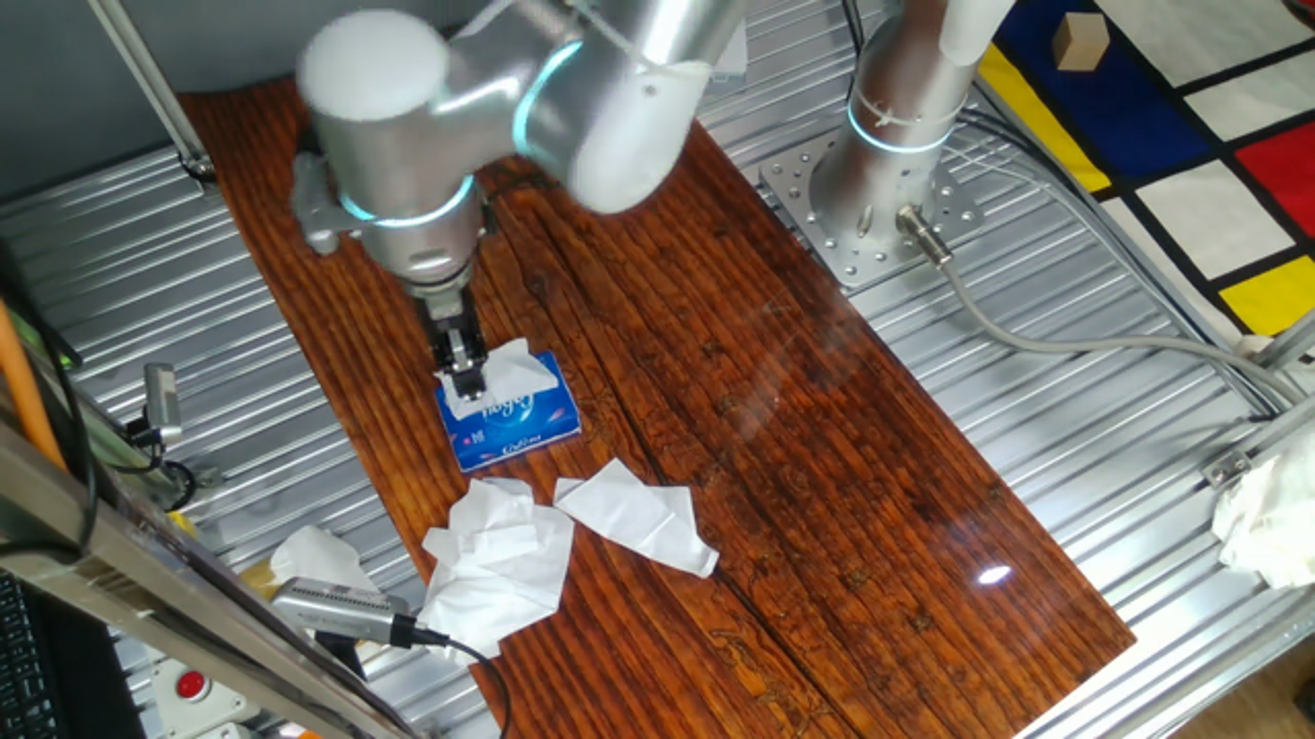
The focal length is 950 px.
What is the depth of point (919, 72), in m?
0.980
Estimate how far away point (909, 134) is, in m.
1.055
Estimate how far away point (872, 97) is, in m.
1.043
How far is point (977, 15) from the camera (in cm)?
89.2
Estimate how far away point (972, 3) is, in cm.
87.5
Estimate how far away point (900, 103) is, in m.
1.021
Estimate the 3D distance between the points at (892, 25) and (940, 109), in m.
0.108
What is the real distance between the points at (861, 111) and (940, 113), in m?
0.088
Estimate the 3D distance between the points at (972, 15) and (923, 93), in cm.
12.0
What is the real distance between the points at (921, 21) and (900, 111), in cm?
11.7
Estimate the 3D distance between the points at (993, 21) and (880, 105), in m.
0.149
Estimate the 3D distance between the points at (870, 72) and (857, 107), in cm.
5.6
